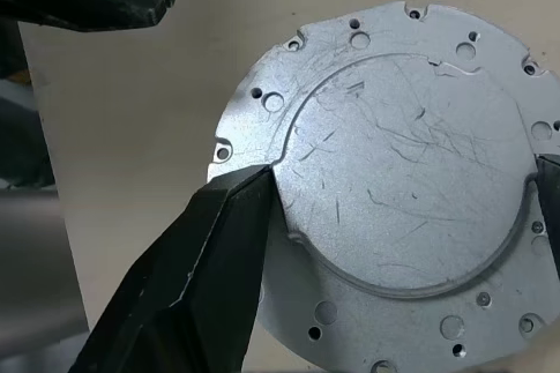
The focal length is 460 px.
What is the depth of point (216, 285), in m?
0.067
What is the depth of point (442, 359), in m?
0.090
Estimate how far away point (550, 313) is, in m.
0.094
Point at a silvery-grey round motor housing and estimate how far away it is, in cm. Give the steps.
Location: (400, 119)
Edges: (348, 15), (472, 364)
Span in pixels = sqrt((472 - 348)^2 + (364 - 15)^2) = 370 px
True span ≈ 8.1 cm
Depth = focal length * true span / span in pixels = 460 * 8.1 / 370 = 10.1 cm
